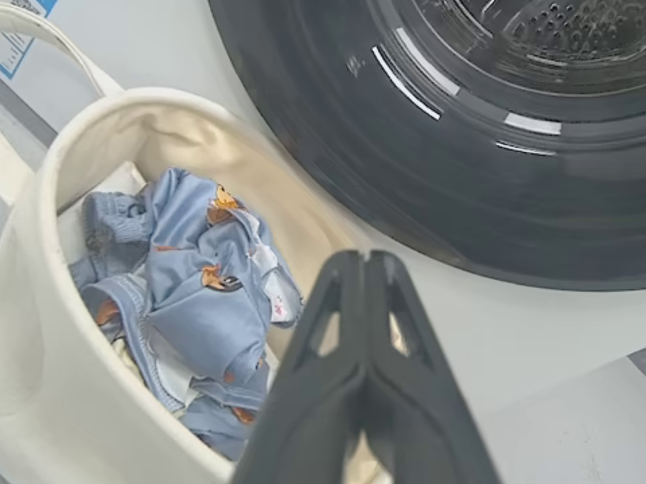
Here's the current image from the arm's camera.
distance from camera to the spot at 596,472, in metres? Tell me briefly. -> Looking through the camera, the spot at 596,472 is about 0.985 metres away.
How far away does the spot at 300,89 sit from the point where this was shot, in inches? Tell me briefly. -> Seen from the camera, the spot at 300,89 lies at a depth of 18.6 inches.
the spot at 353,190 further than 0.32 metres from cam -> Yes
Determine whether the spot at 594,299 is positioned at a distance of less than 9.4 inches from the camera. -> No
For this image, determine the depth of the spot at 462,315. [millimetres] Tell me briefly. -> The camera sees the spot at 462,315 at a depth of 585 millimetres.
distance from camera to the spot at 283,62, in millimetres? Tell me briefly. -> From the viewpoint of this photo, the spot at 283,62 is 466 millimetres away.
